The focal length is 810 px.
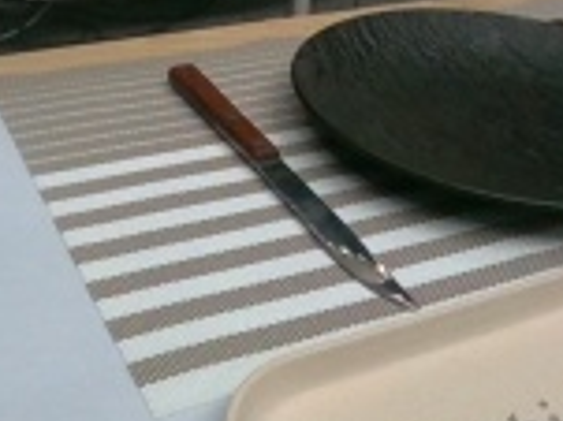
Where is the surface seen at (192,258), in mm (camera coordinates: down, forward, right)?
(19, 312, -35)

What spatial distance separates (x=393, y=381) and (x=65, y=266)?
0.128 metres

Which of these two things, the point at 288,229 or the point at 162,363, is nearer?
the point at 162,363

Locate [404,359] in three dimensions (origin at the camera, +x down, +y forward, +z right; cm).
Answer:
(5.0, 27.1, 4.0)

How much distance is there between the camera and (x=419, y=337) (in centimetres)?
27.5

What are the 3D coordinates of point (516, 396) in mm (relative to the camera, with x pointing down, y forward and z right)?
(60, 262, 74)

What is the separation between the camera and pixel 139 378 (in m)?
0.257

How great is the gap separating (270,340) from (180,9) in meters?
2.036

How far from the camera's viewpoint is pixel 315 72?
0.412 m

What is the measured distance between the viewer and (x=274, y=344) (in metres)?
0.276

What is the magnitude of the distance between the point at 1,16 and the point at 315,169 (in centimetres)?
184.2

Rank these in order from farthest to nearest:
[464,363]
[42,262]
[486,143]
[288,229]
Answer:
[486,143] → [288,229] → [42,262] → [464,363]

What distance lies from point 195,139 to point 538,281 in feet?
0.563

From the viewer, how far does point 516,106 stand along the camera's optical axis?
0.427 metres

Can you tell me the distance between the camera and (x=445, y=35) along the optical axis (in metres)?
0.475

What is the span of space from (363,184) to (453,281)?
0.070 m

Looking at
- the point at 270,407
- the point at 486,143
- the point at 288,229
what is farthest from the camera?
the point at 486,143

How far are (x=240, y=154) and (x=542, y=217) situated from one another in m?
0.135

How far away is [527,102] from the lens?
1.412ft

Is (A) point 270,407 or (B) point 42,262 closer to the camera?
(A) point 270,407

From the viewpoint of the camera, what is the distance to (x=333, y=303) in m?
0.297

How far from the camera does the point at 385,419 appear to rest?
24.9 cm
